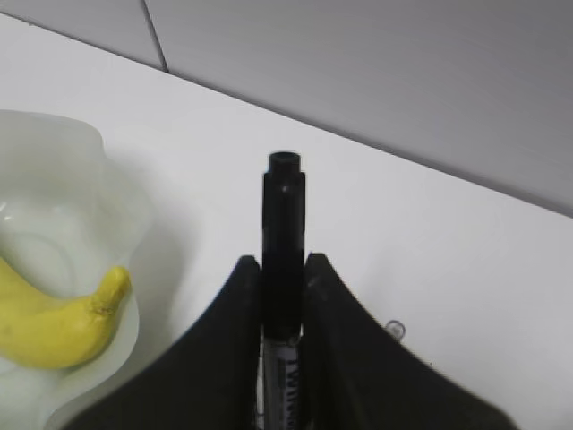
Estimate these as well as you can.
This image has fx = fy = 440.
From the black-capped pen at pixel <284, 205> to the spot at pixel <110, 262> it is 203 mm.
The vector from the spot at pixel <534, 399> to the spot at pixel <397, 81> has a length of 191 mm.
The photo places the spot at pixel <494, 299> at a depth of 261 mm.
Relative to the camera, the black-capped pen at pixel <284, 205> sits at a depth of 101 mm.
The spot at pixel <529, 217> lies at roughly 288 mm from the camera.
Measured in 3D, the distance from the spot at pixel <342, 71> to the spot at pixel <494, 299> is 166 mm.
